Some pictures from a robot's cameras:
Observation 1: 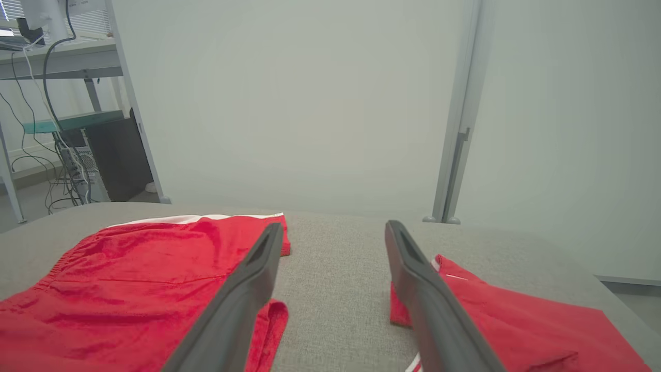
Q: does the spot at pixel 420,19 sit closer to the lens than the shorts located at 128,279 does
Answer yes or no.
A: no
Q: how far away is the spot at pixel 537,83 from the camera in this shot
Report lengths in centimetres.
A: 60.0
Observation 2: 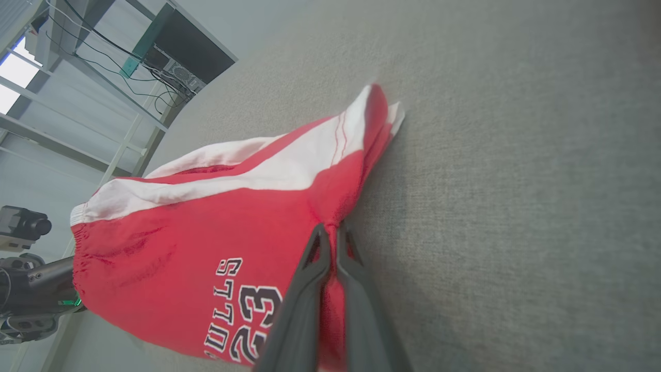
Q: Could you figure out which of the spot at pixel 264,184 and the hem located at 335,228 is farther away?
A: spot at pixel 264,184
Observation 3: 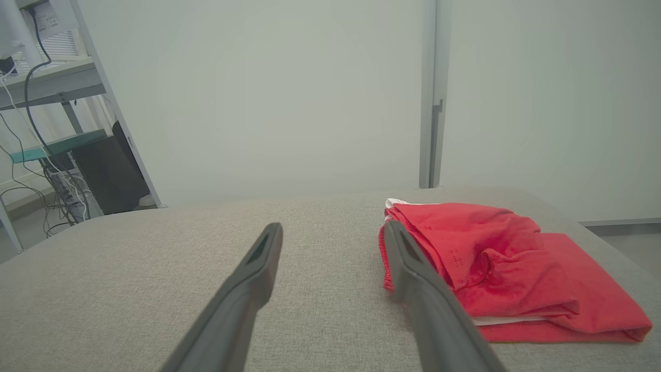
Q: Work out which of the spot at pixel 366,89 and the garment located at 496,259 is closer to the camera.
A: garment located at 496,259
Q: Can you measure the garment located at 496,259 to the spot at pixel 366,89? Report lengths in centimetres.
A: 63.4
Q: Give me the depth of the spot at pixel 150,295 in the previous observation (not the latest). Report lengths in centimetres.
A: 18.2
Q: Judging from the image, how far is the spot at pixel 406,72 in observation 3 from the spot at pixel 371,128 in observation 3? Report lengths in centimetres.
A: 17.7
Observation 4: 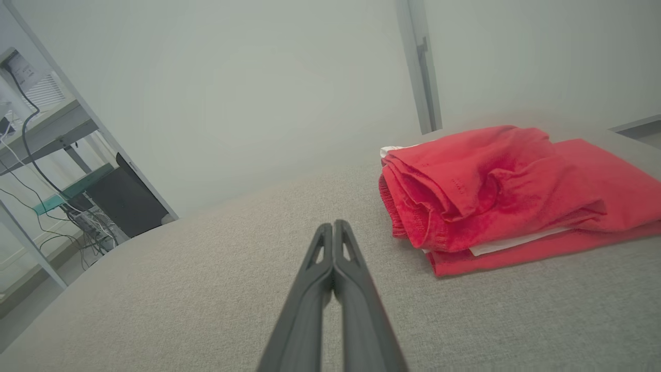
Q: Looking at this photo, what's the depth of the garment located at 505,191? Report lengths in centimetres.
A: 21.0
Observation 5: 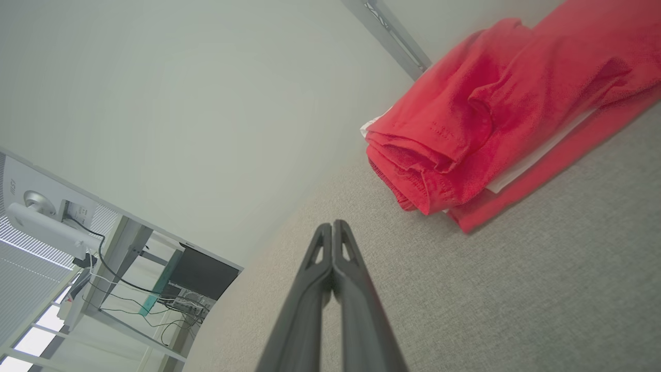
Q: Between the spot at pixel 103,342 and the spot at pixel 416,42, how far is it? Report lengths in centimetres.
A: 268.0
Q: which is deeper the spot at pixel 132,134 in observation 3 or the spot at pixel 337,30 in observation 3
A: spot at pixel 132,134 in observation 3
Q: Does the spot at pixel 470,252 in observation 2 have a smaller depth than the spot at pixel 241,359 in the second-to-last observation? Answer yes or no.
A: yes
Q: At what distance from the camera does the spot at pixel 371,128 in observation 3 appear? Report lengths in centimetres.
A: 77.4
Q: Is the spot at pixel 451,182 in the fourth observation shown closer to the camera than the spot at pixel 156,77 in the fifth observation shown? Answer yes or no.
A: yes
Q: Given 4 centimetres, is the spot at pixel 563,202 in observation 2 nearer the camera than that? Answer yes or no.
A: no
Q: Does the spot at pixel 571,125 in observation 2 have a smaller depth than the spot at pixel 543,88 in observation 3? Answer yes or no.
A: yes
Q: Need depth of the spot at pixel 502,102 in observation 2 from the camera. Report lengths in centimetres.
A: 10.8
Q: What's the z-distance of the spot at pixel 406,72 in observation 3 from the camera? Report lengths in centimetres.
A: 69.9
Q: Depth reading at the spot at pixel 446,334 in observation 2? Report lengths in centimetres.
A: 9.4
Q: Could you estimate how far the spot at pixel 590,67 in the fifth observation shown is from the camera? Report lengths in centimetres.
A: 15.0
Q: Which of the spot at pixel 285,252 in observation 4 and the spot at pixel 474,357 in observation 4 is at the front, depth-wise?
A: spot at pixel 474,357 in observation 4
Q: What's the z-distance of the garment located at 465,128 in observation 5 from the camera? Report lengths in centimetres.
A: 18.3
